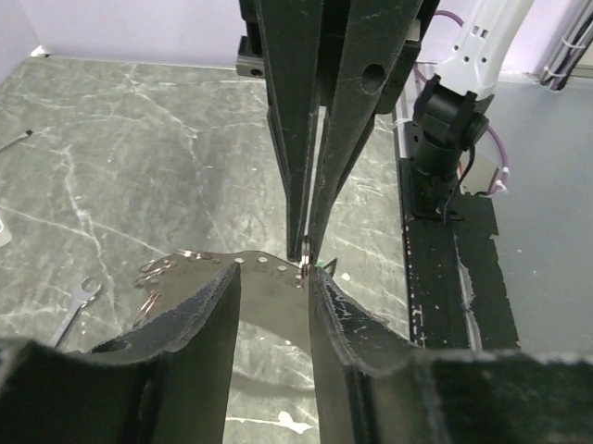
The forward distance from the fingertips along the gripper's axis to the silver spanner is 14.5 cm.
In the left-right direction, the silver spanner is displaced from the claw by 23.8 cm to the left.
